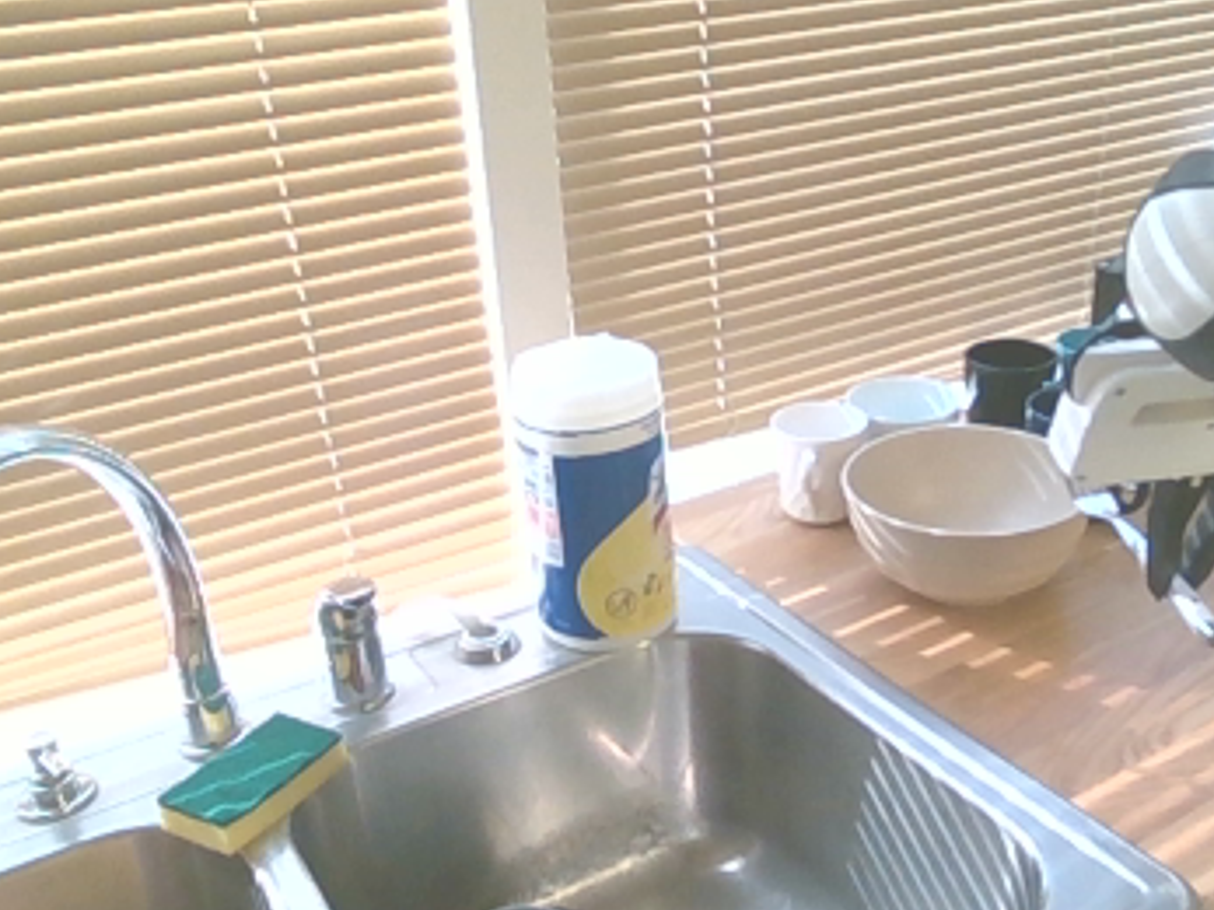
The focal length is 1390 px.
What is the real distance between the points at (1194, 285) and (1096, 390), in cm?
15.7
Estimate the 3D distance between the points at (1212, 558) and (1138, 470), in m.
0.101
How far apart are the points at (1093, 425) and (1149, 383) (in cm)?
3.6
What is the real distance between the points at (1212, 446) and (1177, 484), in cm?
3.2
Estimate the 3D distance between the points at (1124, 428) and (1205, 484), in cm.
7.9
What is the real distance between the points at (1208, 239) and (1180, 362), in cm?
6.2
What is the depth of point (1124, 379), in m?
0.725
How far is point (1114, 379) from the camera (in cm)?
72.4
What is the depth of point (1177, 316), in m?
0.587
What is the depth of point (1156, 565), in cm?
83.3
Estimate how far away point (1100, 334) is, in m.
0.723
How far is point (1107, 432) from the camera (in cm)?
74.1
